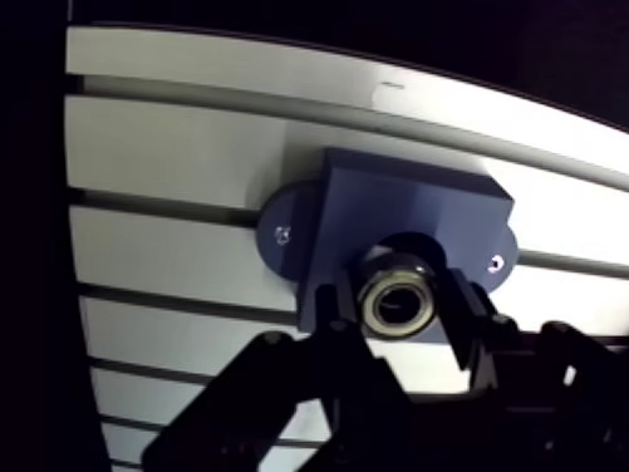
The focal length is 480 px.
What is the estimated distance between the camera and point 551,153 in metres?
0.202

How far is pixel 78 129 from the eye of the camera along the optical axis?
178mm

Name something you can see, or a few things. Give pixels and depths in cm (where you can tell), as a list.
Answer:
- blue-grey housing [412,206]: 17.8 cm
- silver ring bearing [399,298]

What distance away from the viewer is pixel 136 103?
6.92 inches

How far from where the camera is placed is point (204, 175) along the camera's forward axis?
0.632ft

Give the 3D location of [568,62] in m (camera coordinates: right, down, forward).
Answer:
(0.109, -0.075, 0.177)

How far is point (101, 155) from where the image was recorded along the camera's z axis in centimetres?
18.5

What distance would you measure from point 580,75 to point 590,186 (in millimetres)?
55

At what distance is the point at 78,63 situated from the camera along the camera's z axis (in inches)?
6.51

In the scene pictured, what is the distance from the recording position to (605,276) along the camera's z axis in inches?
9.17

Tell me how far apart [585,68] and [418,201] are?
0.331 ft

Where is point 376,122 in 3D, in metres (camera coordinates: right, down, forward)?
(0.025, -0.046, 0.191)

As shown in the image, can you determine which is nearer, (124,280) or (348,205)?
(348,205)

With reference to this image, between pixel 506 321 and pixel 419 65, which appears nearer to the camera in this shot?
pixel 506 321

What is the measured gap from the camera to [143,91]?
17.9 centimetres

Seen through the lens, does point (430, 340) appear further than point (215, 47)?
Yes

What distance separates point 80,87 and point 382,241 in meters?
0.138

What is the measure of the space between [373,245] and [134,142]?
4.09 inches
